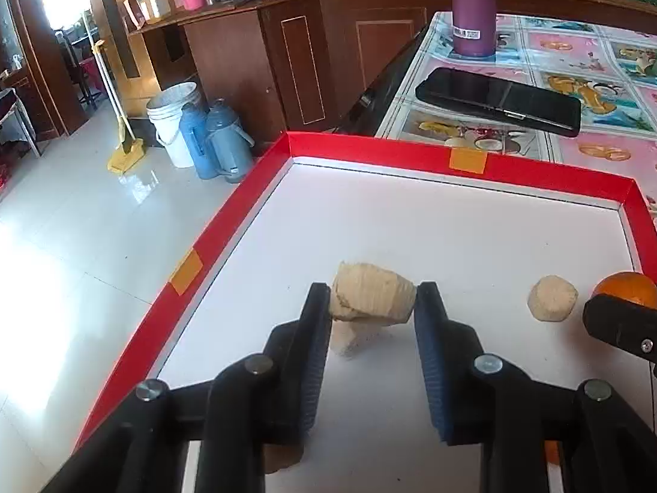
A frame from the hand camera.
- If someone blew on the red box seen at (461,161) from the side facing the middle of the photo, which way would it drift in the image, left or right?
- Right.
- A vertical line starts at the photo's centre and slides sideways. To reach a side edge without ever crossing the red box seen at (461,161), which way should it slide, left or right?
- Left.
